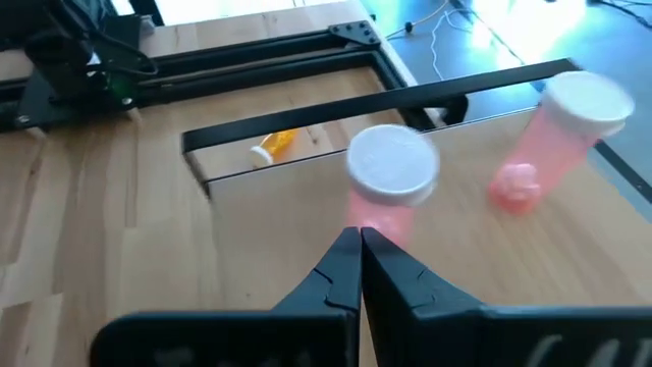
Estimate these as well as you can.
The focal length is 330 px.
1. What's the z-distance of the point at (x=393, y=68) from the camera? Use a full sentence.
As far as I can tell, the point at (x=393, y=68) is 43.6cm from the camera.
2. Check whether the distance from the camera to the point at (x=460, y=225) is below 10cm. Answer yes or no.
No.
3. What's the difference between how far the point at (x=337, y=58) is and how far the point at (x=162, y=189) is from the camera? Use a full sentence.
The range offset of the point at (x=337, y=58) beyond the point at (x=162, y=189) is 10.5cm.
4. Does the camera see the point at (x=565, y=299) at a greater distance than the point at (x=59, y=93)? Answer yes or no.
No.
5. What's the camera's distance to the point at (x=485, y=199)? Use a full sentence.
The estimated depth of the point at (x=485, y=199) from the camera is 16.3cm.
